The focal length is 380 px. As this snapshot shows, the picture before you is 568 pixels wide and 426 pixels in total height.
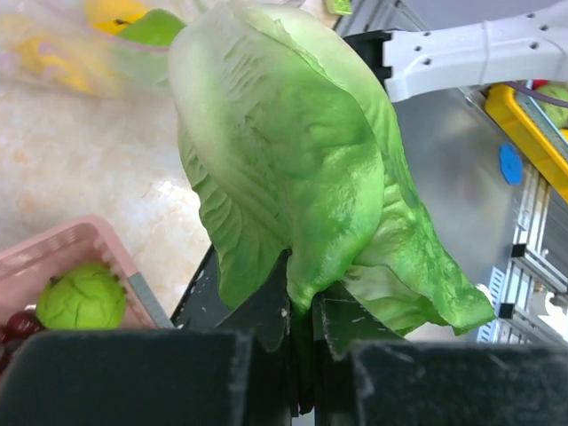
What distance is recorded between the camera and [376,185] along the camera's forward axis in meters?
0.104

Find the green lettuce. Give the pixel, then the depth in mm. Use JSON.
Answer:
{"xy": [295, 151], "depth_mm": 111}

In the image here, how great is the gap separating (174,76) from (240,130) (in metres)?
0.051

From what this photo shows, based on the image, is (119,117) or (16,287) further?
(119,117)

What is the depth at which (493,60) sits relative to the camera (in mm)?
376

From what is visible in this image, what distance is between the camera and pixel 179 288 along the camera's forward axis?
435 millimetres

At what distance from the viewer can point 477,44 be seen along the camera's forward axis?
0.382 metres

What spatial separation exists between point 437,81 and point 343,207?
378 millimetres

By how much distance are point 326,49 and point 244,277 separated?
87 millimetres

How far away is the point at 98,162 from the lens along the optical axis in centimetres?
42.0

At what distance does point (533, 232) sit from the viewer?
75.7cm

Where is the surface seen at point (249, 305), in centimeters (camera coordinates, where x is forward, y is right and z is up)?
(9.1, -0.8, -2.2)

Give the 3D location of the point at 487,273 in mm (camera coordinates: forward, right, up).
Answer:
(672, 369, -110)

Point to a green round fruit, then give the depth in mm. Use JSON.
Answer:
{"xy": [83, 297], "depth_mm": 335}

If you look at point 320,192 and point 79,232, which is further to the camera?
point 79,232

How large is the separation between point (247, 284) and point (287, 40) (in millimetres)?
87

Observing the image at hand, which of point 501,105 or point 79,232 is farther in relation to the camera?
point 501,105

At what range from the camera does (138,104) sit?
1.476 feet

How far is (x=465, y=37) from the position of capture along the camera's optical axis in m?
0.389
